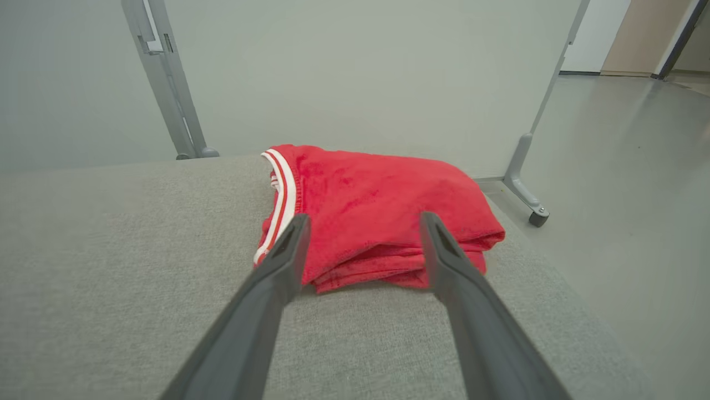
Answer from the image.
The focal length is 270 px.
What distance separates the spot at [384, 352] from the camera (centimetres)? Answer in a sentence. The depth of the spot at [384, 352] is 19.6 cm.
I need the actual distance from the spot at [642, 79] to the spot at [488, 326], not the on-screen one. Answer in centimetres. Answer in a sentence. The distance from the spot at [642, 79] to the spot at [488, 326] is 415.4 cm.
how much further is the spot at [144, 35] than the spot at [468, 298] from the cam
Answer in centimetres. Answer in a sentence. The range offset of the spot at [144, 35] beyond the spot at [468, 298] is 43.0 cm.
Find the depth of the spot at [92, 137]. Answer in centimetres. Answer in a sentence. The distance between the lens and the spot at [92, 137] is 58.9 cm.
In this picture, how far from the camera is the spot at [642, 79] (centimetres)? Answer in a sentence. The z-distance from the camera to the spot at [642, 79] is 268.0 cm.
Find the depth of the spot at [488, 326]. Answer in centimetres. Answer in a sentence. The distance from the camera to the spot at [488, 326] is 6.4 cm.
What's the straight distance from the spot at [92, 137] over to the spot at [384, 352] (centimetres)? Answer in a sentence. distance from the spot at [92, 137] to the spot at [384, 352] is roughly 76.9 cm
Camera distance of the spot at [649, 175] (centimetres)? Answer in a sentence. Looking through the camera, the spot at [649, 175] is about 122.9 cm away.
